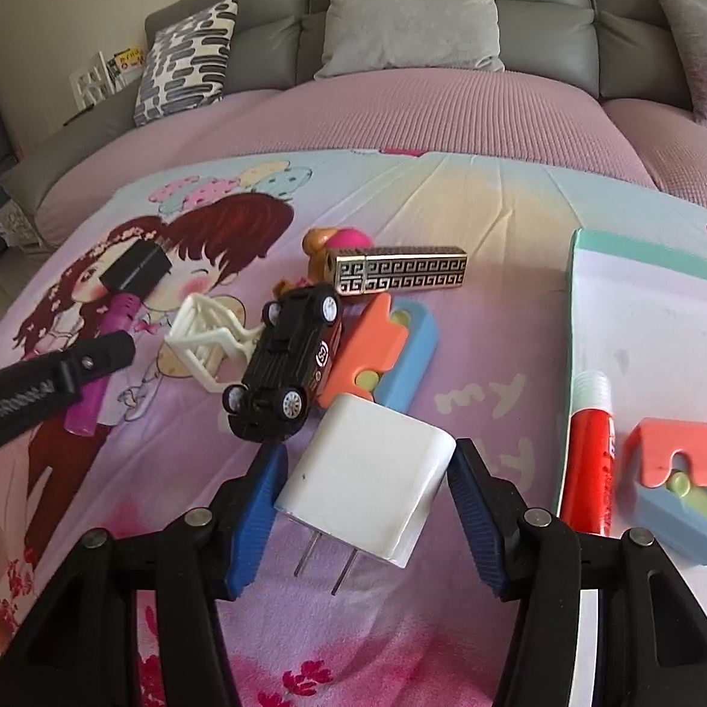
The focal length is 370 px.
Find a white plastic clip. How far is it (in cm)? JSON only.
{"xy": [203, 340], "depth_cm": 15.3}
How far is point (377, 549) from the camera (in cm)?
8.8
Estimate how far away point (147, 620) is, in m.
0.114
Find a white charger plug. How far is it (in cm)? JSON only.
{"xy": [366, 488], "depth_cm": 9.6}
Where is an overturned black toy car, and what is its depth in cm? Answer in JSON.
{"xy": [285, 370], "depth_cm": 14.1}
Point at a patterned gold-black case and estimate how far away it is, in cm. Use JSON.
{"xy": [399, 274], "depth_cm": 18.7}
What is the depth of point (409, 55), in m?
0.567
